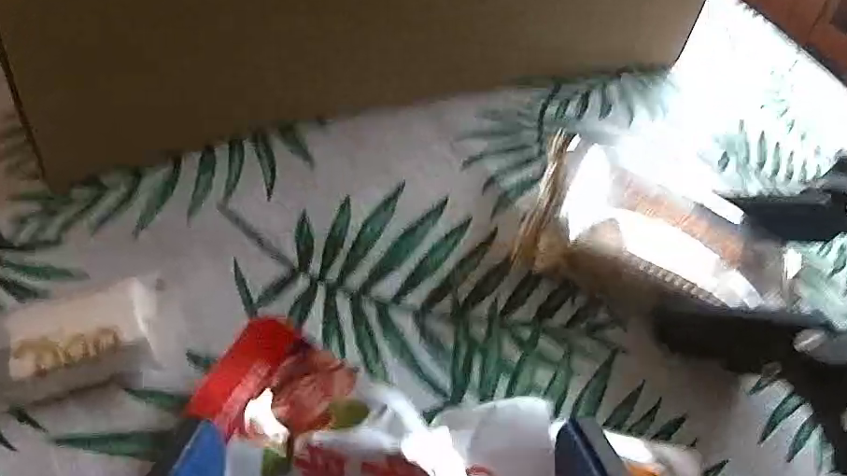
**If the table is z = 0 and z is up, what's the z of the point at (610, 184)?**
19 mm

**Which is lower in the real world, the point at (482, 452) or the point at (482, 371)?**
the point at (482, 371)

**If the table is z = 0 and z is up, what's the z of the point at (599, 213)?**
19 mm

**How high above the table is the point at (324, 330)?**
0 mm

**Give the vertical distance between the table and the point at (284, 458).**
17 mm

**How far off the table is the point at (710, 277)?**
19 mm

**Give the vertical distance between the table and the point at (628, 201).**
19 mm

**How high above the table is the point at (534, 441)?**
22 mm

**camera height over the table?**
131 mm

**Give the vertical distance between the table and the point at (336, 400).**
16 mm

